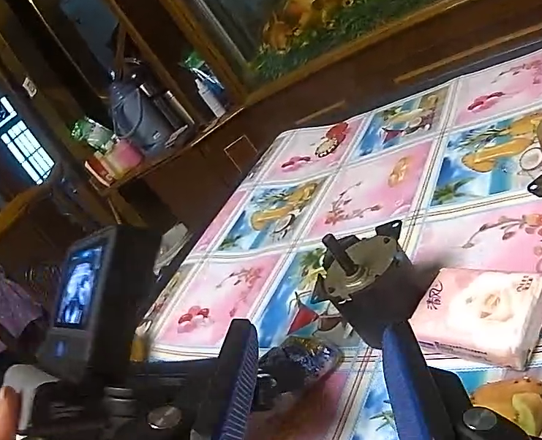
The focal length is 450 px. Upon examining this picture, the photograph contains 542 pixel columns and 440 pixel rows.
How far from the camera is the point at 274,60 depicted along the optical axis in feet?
5.063

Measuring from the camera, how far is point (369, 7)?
126.7 centimetres

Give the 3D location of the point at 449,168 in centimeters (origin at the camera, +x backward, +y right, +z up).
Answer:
(-41.6, 17.5, 5.1)

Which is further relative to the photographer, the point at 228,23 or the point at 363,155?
the point at 228,23

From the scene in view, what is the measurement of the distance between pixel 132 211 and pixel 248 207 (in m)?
1.848

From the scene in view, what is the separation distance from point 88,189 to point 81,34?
89.1 centimetres

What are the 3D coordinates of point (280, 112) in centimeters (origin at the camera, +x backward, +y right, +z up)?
(-160.4, 3.1, 38.9)

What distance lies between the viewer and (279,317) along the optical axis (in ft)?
1.326

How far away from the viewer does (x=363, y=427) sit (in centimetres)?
25.2

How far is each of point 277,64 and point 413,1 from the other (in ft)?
1.805

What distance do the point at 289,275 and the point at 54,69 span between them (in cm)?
227.9

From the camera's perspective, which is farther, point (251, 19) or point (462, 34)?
point (251, 19)

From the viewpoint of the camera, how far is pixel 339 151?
63.4cm

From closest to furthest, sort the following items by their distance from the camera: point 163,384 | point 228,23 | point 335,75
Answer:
point 163,384 < point 335,75 < point 228,23

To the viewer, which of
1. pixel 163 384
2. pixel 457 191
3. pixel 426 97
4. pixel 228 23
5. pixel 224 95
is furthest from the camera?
pixel 224 95

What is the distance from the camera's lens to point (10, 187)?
137.56 inches

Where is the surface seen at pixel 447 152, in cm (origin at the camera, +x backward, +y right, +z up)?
(-43.9, 18.2, 7.1)

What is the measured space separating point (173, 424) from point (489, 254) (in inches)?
11.07

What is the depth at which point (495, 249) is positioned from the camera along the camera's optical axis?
0.294m

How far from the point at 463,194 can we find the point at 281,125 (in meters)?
1.319

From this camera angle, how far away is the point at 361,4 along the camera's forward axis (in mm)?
1276

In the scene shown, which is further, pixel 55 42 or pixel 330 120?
pixel 55 42

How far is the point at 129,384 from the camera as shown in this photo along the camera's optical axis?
0.657 feet
